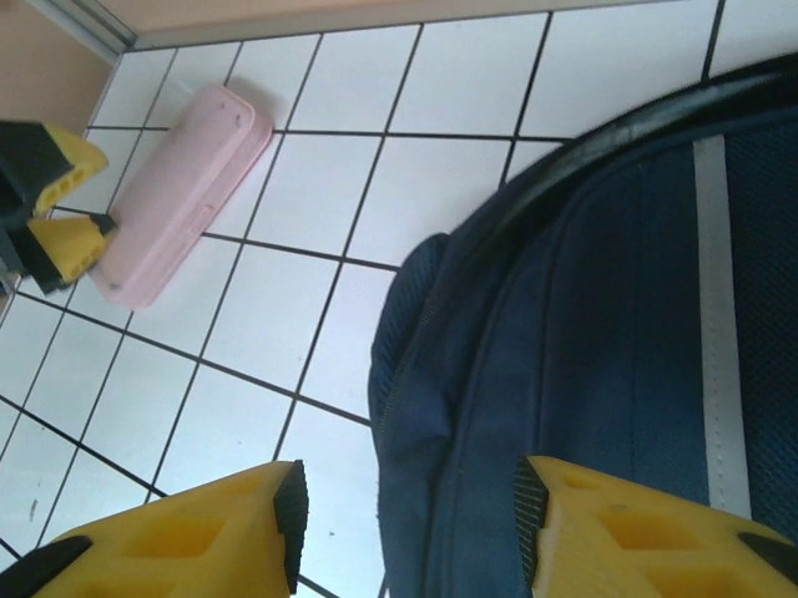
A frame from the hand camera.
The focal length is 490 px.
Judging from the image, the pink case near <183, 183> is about 20.2 cm long.
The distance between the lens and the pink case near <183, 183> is 41.6 cm.
